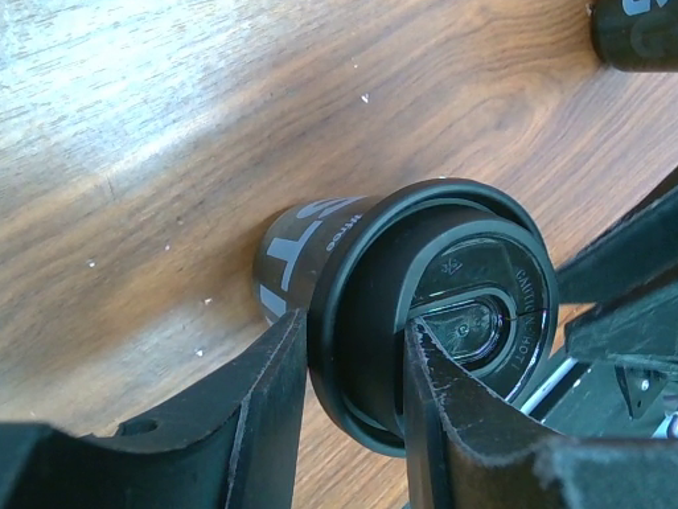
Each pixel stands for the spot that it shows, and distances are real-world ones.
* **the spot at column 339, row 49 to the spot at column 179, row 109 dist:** 8 cm
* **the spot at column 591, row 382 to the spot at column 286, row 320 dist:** 33 cm
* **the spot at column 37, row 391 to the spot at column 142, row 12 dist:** 14 cm
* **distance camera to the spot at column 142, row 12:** 19 cm
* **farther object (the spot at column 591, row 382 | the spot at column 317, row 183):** the spot at column 591, row 382
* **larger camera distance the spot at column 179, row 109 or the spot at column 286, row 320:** the spot at column 179, row 109
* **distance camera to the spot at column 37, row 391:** 19 cm
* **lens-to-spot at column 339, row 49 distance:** 23 cm
